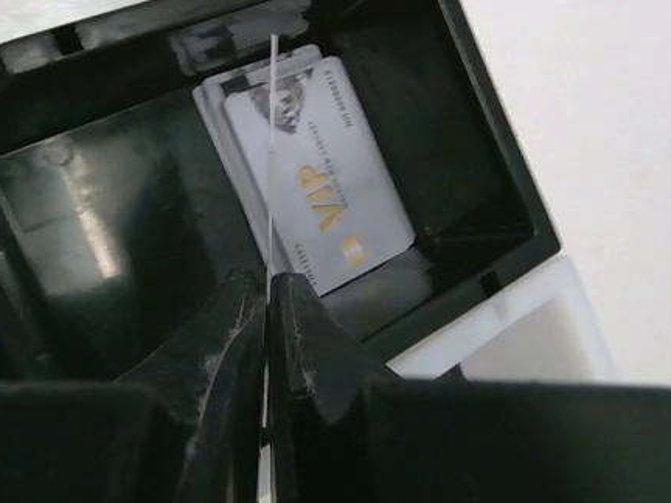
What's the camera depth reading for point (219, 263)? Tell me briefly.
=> Point (219, 263) sits about 23.7 centimetres away.
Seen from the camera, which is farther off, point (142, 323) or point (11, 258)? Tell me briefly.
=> Point (142, 323) lies farther out.
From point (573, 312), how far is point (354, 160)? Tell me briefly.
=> I get 10.1 centimetres.
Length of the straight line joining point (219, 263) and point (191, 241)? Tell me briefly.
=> It's about 1.4 centimetres.
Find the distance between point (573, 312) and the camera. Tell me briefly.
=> It's about 21.7 centimetres away.
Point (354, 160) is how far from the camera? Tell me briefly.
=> About 25.3 centimetres from the camera.
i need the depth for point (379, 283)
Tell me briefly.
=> It's about 23.3 centimetres away.
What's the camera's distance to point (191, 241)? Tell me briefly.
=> Somewhere near 23.2 centimetres.
